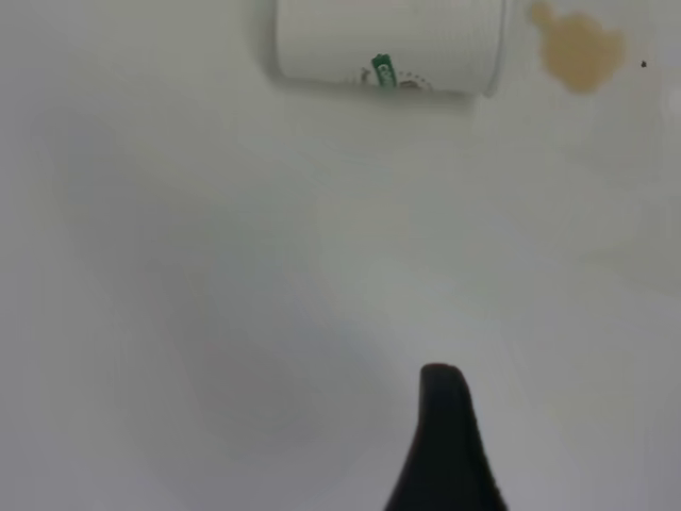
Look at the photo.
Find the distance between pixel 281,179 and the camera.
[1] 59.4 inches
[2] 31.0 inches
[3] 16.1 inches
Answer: [3] 16.1 inches
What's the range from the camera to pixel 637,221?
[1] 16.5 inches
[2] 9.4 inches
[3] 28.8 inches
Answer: [1] 16.5 inches
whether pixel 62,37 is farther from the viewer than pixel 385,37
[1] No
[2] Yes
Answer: [2] Yes
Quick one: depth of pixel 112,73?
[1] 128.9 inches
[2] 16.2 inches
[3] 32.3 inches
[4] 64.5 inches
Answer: [2] 16.2 inches
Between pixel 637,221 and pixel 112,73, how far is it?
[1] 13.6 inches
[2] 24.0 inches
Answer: [1] 13.6 inches
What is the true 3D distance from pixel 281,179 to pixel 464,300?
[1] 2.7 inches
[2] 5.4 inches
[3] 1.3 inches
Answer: [2] 5.4 inches
